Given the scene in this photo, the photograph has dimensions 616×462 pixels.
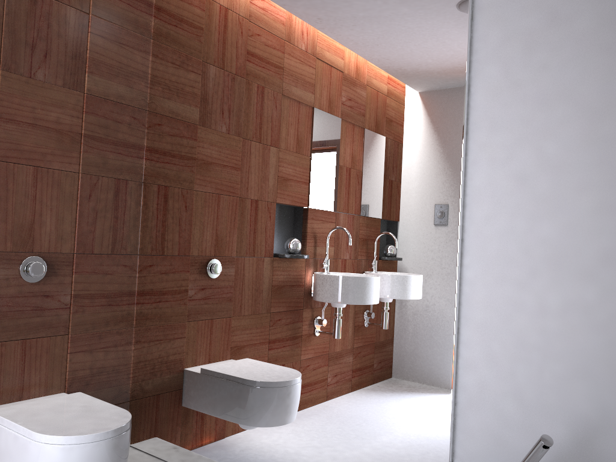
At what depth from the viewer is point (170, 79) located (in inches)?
89.3

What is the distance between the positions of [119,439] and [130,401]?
68 centimetres

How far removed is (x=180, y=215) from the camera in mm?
2185

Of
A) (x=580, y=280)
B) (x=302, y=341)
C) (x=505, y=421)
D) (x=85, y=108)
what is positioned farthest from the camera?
(x=85, y=108)

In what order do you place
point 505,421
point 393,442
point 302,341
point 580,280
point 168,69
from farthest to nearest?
point 168,69 > point 302,341 > point 393,442 > point 505,421 > point 580,280

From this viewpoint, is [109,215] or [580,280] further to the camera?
[109,215]

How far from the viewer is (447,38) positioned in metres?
1.54

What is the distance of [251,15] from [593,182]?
134 centimetres

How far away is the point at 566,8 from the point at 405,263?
0.79m

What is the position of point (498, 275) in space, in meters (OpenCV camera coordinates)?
(0.51, 0.12, 1.44)

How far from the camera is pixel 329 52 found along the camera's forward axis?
178 centimetres

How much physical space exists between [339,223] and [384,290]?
0.87 feet

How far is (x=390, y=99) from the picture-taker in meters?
1.64

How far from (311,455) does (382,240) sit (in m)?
0.74

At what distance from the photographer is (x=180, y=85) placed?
223cm

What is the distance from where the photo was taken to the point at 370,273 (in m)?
1.65

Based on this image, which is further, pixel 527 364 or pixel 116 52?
pixel 116 52

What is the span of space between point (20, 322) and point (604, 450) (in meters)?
1.88

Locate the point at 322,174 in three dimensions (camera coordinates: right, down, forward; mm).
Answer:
(49, -189, 1773)

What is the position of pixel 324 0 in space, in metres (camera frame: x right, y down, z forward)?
(0.06, -0.78, 1.81)

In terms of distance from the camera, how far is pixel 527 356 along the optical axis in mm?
1383

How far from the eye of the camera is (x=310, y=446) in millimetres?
1745

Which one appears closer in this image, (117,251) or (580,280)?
(580,280)
